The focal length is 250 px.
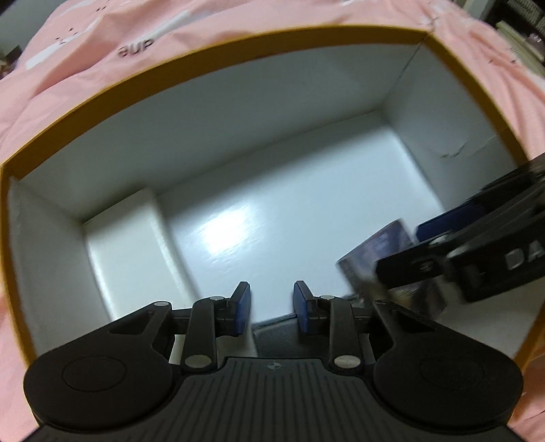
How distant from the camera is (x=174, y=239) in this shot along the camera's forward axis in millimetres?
174

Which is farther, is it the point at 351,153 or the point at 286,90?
the point at 351,153

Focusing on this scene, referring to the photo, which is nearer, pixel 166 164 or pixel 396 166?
pixel 166 164

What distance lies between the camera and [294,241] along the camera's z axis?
185mm

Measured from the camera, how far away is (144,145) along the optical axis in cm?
13.6

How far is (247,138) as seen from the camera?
18.4 cm

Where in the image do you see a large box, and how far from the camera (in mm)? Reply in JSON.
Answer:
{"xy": [218, 44], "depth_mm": 99}

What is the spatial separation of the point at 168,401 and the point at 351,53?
203mm

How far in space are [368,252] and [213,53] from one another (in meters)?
0.16

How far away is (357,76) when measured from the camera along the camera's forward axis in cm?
16.9

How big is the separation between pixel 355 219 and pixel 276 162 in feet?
0.26

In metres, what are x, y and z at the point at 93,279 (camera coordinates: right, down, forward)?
(-0.119, 0.035, 0.135)

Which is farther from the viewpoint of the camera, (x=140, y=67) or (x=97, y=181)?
(x=140, y=67)

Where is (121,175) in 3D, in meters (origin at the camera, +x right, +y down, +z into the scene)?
(-0.100, -0.034, 0.145)

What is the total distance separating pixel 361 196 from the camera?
0.660ft

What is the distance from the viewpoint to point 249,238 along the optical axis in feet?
0.60

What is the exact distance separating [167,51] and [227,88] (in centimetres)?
16.7

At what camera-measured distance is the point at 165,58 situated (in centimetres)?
21.3
